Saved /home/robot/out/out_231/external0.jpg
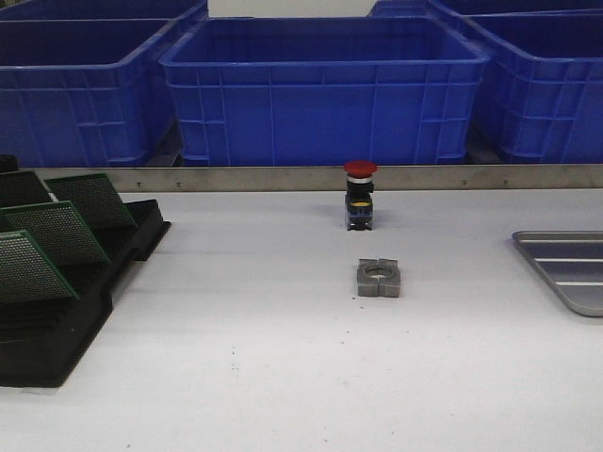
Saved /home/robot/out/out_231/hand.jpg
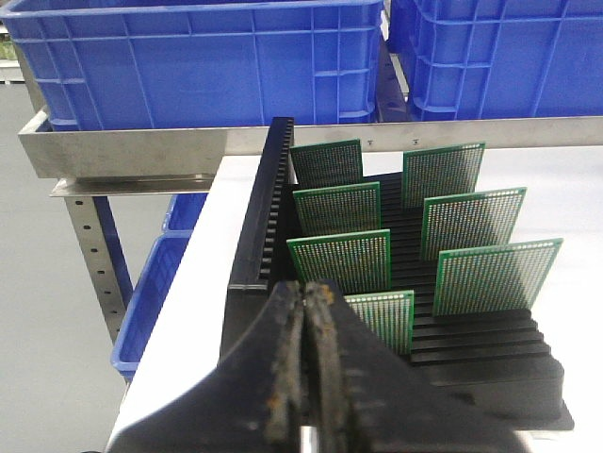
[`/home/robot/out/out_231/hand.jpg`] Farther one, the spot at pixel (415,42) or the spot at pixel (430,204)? the spot at pixel (415,42)
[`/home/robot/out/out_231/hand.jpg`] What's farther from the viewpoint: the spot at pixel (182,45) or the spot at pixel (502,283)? the spot at pixel (182,45)
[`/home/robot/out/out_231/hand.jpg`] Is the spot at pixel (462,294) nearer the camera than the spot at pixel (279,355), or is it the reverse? the spot at pixel (279,355)
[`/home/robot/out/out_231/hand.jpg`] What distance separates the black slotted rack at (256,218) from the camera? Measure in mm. around 292 millimetres
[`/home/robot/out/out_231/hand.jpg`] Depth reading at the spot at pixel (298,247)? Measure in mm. around 276 millimetres
